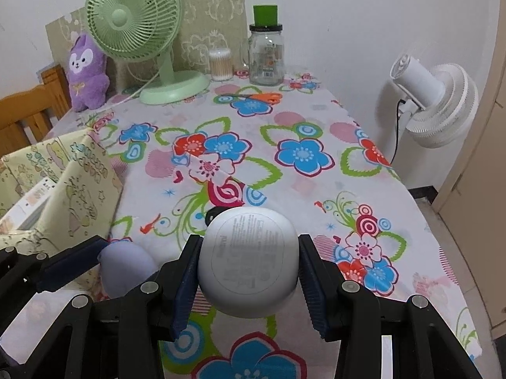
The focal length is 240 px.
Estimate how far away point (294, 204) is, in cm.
25.8
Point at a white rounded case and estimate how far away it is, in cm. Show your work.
Pixel: (247, 262)
Edges: (198, 259), (299, 265)
Span in the image = sqrt((299 - 198)^2 + (265 - 259)^2) = 101 px
True span: about 4.2 cm
Depth = focal length * true span / span in the image = 240 * 4.2 / 101 = 10.0 cm
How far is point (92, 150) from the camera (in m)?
0.218
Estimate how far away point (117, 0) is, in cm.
27.8
